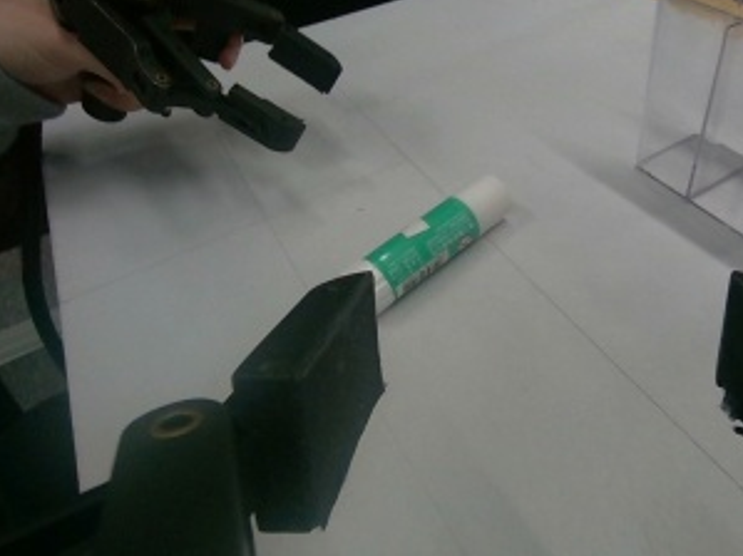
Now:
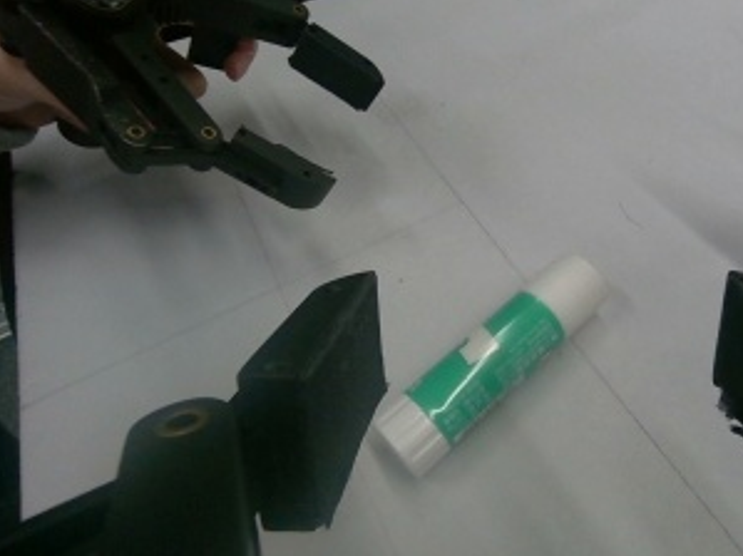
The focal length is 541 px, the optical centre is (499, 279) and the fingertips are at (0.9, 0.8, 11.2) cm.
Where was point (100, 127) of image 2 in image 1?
[133, 78]
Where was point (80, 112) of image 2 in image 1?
[116, 70]
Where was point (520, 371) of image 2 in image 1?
[445, 246]
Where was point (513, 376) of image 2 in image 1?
[440, 249]
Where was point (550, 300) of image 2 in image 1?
[469, 201]
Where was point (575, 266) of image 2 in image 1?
[489, 182]
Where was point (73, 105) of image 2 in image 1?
[111, 64]
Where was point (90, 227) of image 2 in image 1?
[107, 188]
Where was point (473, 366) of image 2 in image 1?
[410, 238]
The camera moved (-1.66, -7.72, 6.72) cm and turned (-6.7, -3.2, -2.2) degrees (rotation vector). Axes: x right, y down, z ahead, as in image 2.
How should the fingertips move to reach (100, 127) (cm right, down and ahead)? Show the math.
In image 1: (133, 78)
Lens distortion: small
Without the rotation = (133, 78) rotated by (6.7, 3.2, 2.2) degrees = (167, -3)
Disparity in y = -3 - 127 = -130 px
Pixels from centre = -3 - 279 = -282 px
Depth = (focal length * move down - pixels from centre * move ahead) / disparity = (541 * (-7.72) - (-282) * 6.72) / (-130) = (-4176.52 - (-1895.04)) / (-130) = -2281.48 / (-130) = 17.5 cm
Right of the camera ~ -13.1 cm
Down from the camera ~ -5.0 cm
From the fingertips = (right, down, depth) - fingertips = (-13.1, -5.0, 17.5) - (0.9, 0.8, 11.2) = (-14.0, -5.8, 6.3) cm
Between the fingers? no
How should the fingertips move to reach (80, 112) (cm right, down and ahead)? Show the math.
In image 1: (116, 70)
Lens distortion: small
Without the rotation = (116, 70) rotated by (6.7, 3.2, 2.2) degrees = (150, -11)
Disparity in y = -11 - 112 = -123 px
Pixels from centre = -11 - 279 = -290 px
Depth = (focal length * move down - pixels from centre * move ahead) / disparity = (541 * (-7.72) - (-290) * 6.72) / (-123) = (-4176.52 - (-1948.8)) / (-123) = -2227.72 / (-123) = 18.1 cm
Right of the camera ~ -14.2 cm
Down from the camera ~ -5.6 cm
From the fingertips = (right, down, depth) - fingertips = (-14.2, -5.6, 18.1) - (0.9, 0.8, 11.2) = (-15.1, -6.4, 6.9) cm
Between the fingers? no
